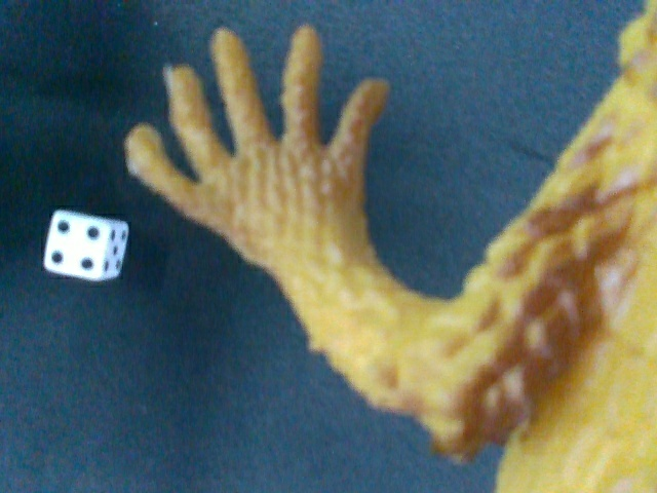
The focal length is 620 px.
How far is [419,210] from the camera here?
183 millimetres

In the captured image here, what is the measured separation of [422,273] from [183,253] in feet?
0.232

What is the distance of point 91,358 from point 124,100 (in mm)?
77

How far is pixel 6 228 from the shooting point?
7.32 inches

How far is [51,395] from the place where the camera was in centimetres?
18.6

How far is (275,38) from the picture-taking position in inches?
7.23

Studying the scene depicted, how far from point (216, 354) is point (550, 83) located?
12.5cm

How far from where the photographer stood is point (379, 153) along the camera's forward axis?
183 millimetres

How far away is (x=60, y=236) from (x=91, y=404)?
5.1cm

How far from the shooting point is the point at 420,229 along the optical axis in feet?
0.600

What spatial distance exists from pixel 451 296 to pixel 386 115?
56 millimetres

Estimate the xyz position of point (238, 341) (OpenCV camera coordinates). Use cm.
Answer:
(-2.7, 2.8, 18.4)

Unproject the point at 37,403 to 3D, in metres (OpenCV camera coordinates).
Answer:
(-0.086, 0.046, 0.186)

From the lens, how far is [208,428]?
18.4cm

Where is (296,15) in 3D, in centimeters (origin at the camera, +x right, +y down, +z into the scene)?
(-1.0, -6.8, 18.3)

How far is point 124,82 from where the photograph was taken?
18.5 centimetres

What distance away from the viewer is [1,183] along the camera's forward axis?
0.186 meters

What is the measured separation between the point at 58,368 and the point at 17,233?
0.136 feet
